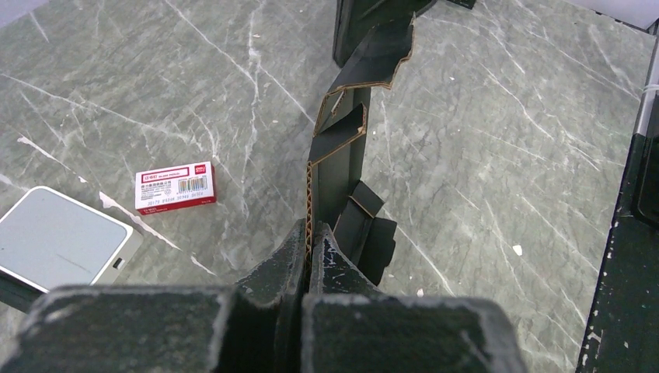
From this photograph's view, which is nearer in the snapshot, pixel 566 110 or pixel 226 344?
pixel 226 344

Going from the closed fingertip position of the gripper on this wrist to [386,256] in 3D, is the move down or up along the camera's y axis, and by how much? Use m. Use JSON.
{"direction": "down", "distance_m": 0.043}

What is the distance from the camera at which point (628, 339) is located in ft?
0.919

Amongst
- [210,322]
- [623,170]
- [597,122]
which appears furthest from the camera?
[597,122]

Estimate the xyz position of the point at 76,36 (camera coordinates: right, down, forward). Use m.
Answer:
(-0.310, -0.187, 0.407)

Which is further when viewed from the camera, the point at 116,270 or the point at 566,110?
the point at 566,110

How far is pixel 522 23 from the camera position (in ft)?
1.546

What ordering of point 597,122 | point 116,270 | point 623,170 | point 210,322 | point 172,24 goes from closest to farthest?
point 210,322 → point 116,270 → point 623,170 → point 597,122 → point 172,24

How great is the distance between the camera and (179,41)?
0.413m

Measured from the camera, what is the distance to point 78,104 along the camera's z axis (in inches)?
14.18

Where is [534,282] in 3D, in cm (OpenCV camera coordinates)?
(18.5, 8.5, 29.9)

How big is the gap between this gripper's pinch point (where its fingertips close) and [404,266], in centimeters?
17.5

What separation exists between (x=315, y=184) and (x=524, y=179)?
11.59 inches

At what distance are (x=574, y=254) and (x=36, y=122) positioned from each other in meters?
0.554

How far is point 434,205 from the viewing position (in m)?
0.329

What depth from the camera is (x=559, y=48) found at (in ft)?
1.480

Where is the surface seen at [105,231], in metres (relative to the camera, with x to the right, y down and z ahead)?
(-0.185, 0.036, 0.275)

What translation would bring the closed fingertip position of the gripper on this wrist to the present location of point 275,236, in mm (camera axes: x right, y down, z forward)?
(-42, 26, 156)

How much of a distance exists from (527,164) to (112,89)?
464mm

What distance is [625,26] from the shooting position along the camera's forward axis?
48.4 centimetres

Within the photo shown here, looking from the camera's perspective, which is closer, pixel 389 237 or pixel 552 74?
pixel 389 237

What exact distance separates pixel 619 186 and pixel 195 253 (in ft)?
1.430

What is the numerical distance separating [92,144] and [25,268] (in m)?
0.134

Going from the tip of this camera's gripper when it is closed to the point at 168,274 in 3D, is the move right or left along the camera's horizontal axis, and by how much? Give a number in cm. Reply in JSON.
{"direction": "left", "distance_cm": 13.0}

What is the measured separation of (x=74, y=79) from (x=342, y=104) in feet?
1.227

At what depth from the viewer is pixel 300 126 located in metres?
0.364

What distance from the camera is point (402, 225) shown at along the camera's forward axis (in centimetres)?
31.7
